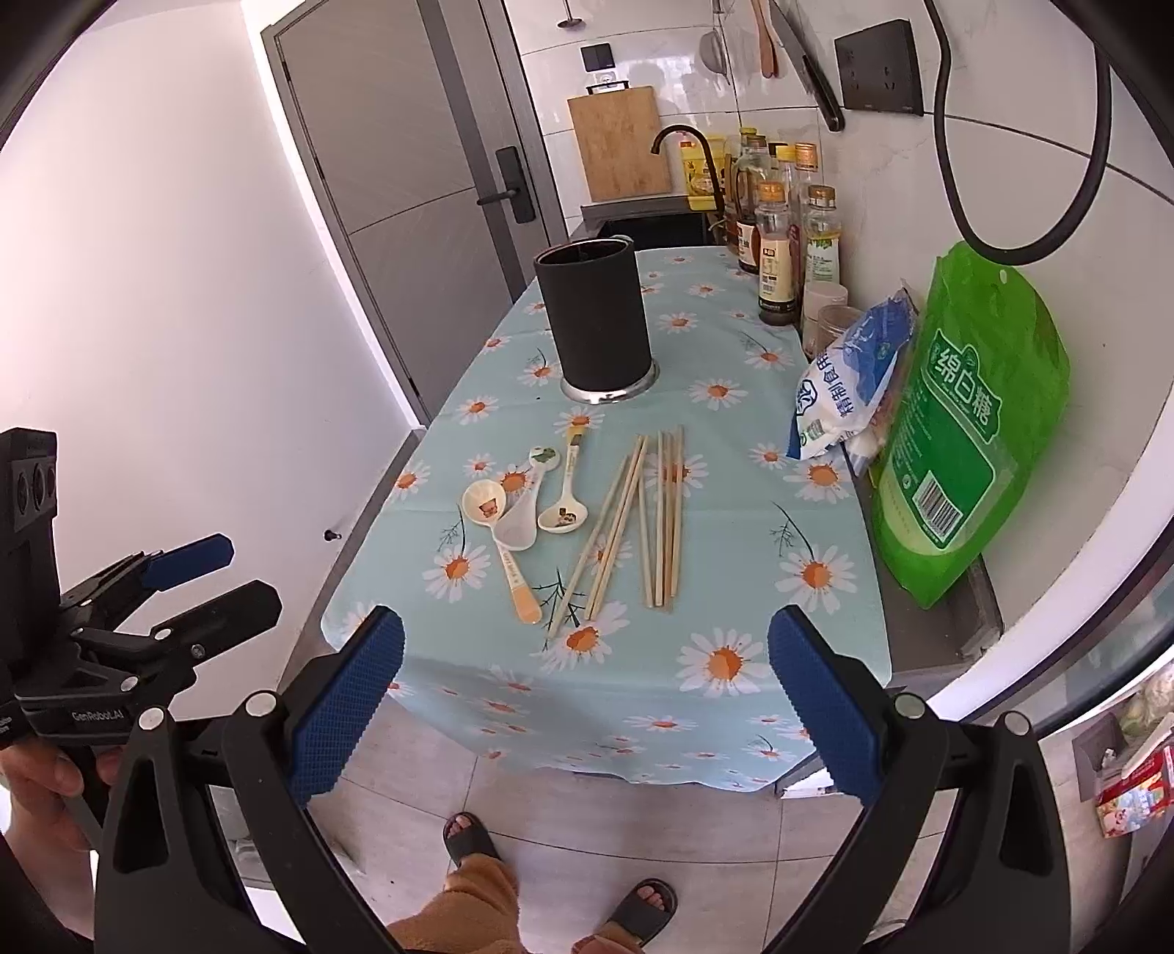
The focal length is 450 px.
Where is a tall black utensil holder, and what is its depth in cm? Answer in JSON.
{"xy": [588, 279], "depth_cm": 40.6}
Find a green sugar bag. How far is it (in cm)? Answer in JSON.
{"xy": [927, 518], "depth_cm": 23.5}
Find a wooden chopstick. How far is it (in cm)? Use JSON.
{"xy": [588, 548], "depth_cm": 36.0}
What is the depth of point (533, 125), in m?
1.054
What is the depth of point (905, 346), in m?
0.256
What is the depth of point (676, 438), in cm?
43.3
